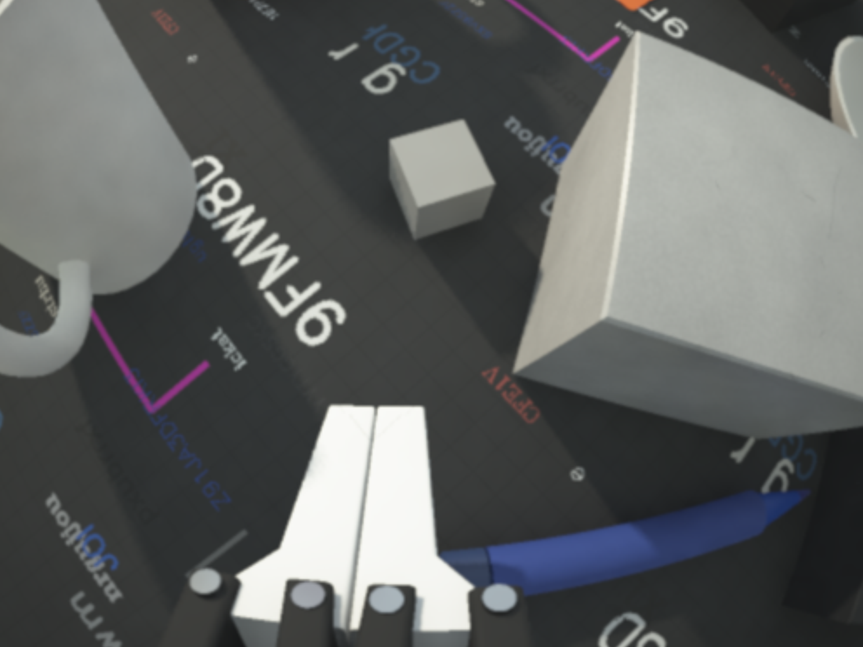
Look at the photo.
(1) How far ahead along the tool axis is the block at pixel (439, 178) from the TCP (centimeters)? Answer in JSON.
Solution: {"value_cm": 5.4}
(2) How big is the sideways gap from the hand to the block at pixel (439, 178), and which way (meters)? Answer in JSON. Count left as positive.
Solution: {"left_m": -0.014}
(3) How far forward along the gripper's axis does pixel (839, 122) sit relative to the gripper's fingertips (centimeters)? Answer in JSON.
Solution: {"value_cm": 8.5}
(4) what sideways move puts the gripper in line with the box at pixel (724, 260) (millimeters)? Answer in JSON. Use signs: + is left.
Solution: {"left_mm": -70}
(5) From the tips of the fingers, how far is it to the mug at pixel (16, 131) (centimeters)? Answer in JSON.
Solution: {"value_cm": 10.1}
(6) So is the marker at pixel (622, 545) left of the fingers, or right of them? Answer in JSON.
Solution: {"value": "right"}
